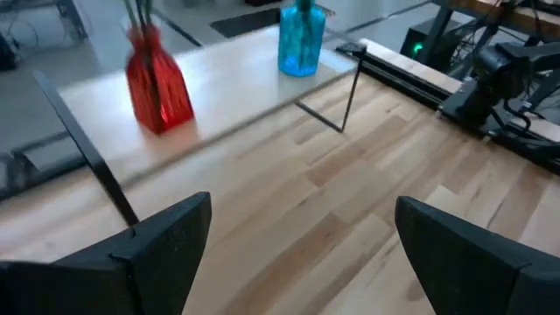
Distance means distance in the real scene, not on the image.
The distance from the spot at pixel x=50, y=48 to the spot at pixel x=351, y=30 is two hundred eighty-six centimetres.
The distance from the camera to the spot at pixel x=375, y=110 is sixty-four centimetres.
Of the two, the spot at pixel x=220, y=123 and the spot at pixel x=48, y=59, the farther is the spot at pixel x=48, y=59.
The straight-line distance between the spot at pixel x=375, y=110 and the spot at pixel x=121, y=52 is two hundred fifty-three centimetres.
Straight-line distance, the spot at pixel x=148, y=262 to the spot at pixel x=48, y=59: three hundred one centimetres.
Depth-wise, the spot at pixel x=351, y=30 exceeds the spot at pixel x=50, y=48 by seventy centimetres.
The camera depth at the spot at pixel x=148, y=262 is six centimetres.
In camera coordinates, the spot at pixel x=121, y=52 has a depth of two hundred forty-two centimetres.
